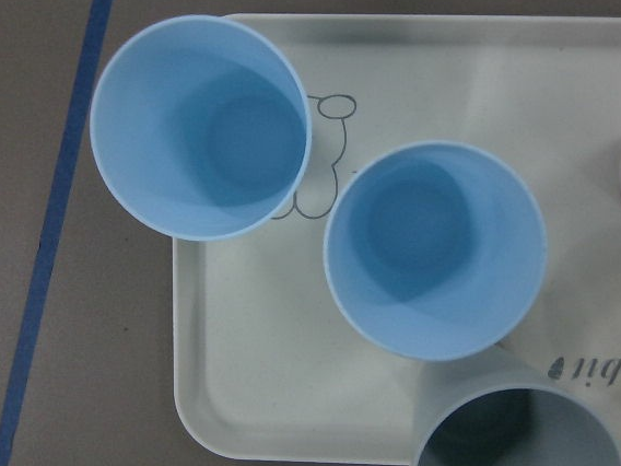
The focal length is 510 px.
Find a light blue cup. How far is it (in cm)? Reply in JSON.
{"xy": [200, 118], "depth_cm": 24.4}
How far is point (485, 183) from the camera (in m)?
0.200
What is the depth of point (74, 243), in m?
0.265
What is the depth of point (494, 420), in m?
0.264
